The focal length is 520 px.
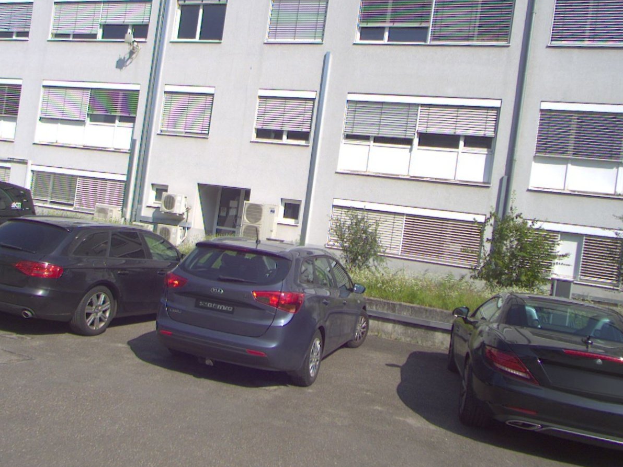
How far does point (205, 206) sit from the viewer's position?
17.5 meters

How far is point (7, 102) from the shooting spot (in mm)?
19321

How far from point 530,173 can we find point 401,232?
11.9 feet

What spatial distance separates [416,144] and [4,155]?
49.7 ft

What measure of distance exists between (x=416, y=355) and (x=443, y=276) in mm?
4479

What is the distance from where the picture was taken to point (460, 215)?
1468cm

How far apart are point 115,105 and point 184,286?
15.6 m

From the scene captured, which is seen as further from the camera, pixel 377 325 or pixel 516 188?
pixel 516 188

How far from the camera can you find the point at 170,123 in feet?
56.4

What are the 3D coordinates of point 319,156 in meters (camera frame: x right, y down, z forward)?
(0.22, -2.26, 15.76)

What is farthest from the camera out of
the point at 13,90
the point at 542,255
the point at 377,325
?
the point at 13,90

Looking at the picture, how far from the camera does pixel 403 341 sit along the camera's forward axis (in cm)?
940

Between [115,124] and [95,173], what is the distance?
180cm

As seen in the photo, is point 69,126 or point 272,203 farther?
point 69,126

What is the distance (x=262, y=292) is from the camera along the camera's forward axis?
16.5 feet

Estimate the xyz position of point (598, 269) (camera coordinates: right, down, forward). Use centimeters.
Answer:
(730, 90, 1385)

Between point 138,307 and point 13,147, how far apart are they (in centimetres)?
1494

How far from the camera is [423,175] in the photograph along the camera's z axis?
15150 millimetres

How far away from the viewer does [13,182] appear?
61.1 feet

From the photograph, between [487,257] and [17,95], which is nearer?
[487,257]

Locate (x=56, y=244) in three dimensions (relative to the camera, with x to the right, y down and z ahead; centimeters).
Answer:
(-305, 12, 594)

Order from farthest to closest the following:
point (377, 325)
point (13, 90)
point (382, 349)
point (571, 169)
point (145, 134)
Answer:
point (13, 90), point (145, 134), point (571, 169), point (377, 325), point (382, 349)

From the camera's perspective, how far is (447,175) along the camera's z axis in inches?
591
